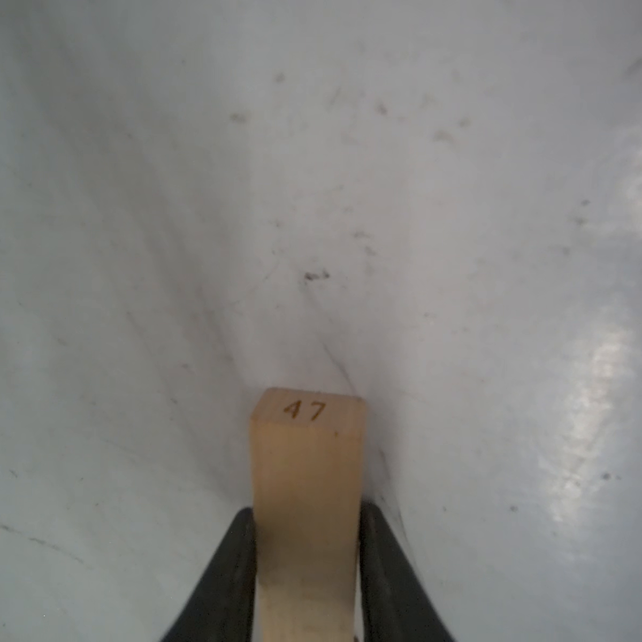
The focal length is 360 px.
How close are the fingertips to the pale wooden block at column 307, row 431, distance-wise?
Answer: ~3.7 centimeters
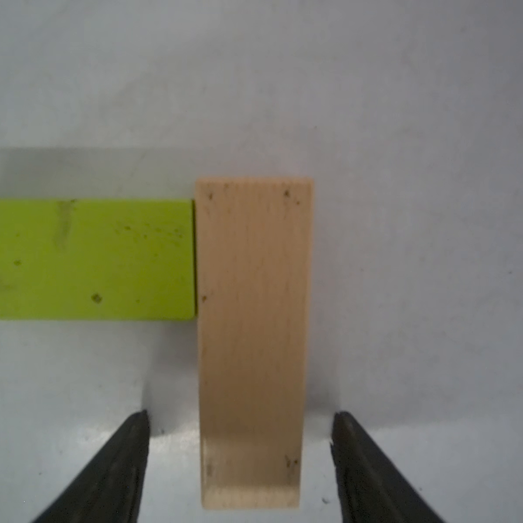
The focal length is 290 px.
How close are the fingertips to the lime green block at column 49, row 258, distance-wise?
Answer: ~7.4 centimeters
